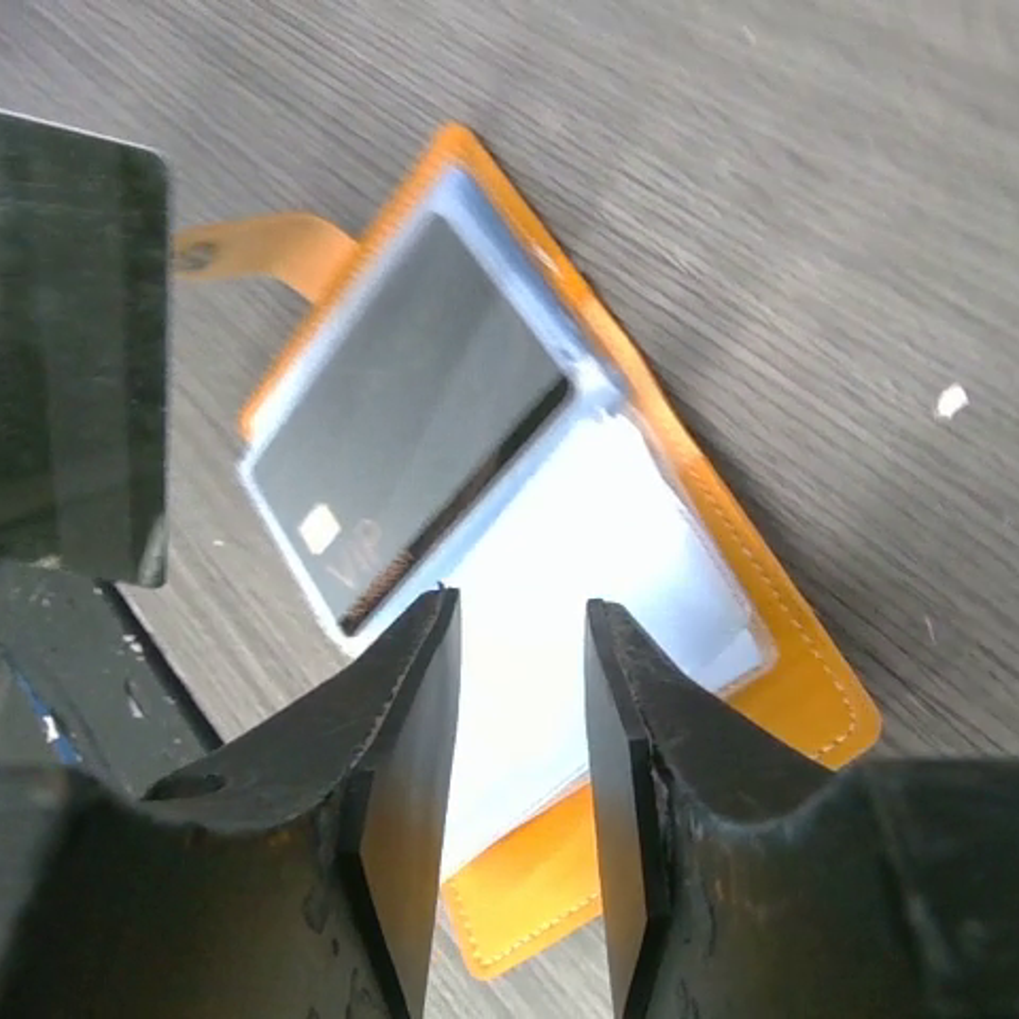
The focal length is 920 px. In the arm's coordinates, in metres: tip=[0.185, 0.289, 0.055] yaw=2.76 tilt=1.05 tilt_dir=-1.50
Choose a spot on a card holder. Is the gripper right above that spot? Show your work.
Card holder: at (610, 521)
Where the gripper would land: (648, 600)
Error right in the image ≈ 0.001 m
Error up in the image ≈ 0.016 m
Image right, in the arm's axes = (cos(yaw), sin(yaw)) = (cos(2.76), sin(2.76)) = (-0.928, 0.372)
Image up, in the arm's axes = (-sin(yaw), cos(yaw)) = (-0.372, -0.928)
Move = error right * image right + error up * image up = 0.001 * (-0.928, 0.372) + 0.016 * (-0.372, -0.928) = (-0.007, -0.014) m
Goal = tip + move = (0.185, 0.289) + (-0.007, -0.014) = (0.178, 0.275) m
Distance to move = sqrt((-0.007)^2 + (-0.014)^2) = 0.016 m
Lined up (within 0.02 m)? 0.016 < 0.02, so yes
